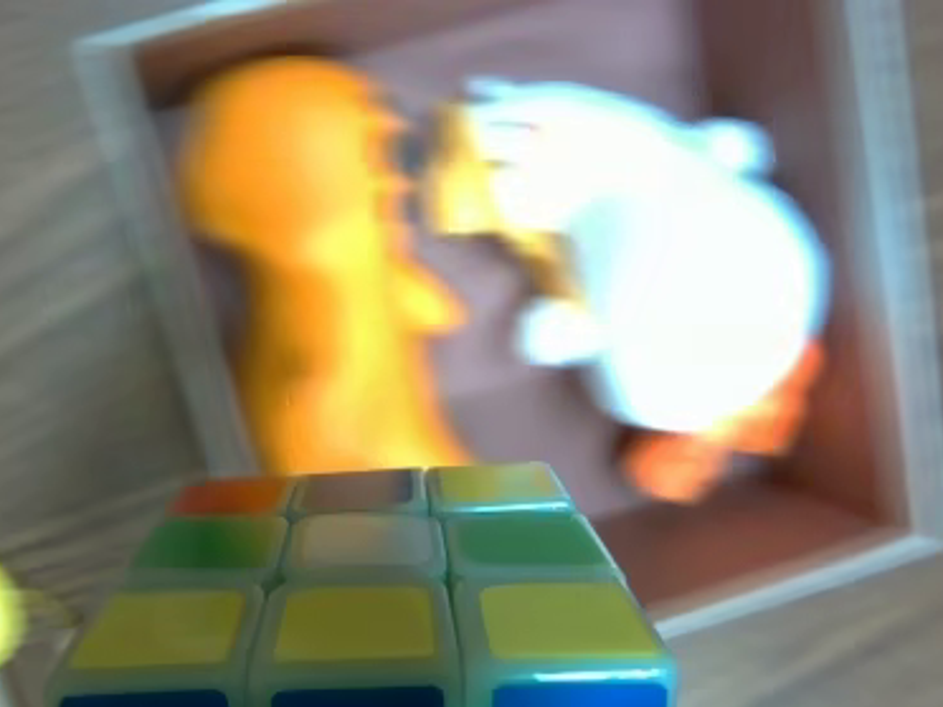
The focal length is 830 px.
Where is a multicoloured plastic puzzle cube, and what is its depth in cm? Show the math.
Position in the image: (363, 680)
Endpoints: (49, 687), (673, 687)
Span in pixels = 673 - 49 = 624 px
Real span: about 5.4 cm
Depth = focal length * real span / span in pixels = 830 * 5.4 / 624 = 7.2 cm
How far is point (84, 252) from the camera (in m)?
0.286
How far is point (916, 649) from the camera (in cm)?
35.7
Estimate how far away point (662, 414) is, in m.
0.253
